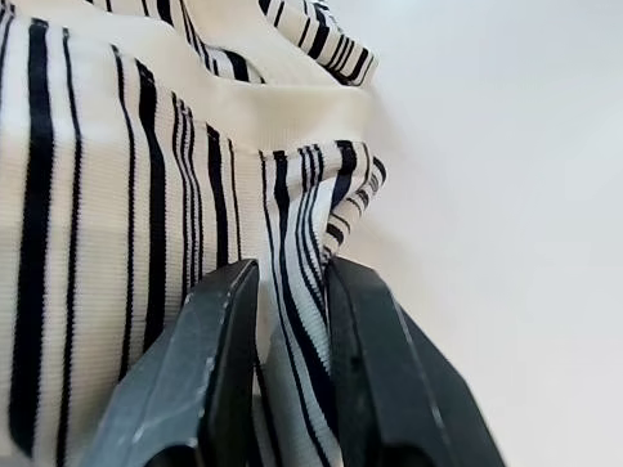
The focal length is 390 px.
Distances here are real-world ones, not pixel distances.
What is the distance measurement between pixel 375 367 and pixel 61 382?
0.056 metres

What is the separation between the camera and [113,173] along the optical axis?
0.081 metres

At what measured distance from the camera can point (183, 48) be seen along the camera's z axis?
0.432 feet

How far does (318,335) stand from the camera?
0.088 m

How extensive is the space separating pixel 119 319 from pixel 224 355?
0.089 ft

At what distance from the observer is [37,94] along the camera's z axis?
0.079m

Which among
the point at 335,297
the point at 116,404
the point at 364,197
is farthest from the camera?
the point at 364,197

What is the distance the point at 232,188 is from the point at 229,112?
0.097 ft

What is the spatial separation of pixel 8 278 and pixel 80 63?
5.1 cm

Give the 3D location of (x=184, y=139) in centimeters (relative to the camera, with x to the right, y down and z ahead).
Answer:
(-3.6, -2.6, 10.9)

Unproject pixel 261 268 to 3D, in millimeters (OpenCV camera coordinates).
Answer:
(-14, 10, 109)

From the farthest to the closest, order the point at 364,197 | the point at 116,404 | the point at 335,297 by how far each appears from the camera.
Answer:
the point at 364,197
the point at 335,297
the point at 116,404

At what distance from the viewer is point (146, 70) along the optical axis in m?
0.103

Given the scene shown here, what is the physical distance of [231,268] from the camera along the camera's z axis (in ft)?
0.273

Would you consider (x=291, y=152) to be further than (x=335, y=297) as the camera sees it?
Yes

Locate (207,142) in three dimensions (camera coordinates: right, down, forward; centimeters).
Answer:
(-3.2, -2.8, 11.9)

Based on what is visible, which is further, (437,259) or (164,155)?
(437,259)

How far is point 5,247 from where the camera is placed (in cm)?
6.8

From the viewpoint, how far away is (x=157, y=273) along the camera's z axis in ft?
0.274

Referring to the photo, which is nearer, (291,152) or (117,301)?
(117,301)

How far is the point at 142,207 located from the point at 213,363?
4.2 cm

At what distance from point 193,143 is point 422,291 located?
8.5cm

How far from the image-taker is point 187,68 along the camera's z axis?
0.420 feet
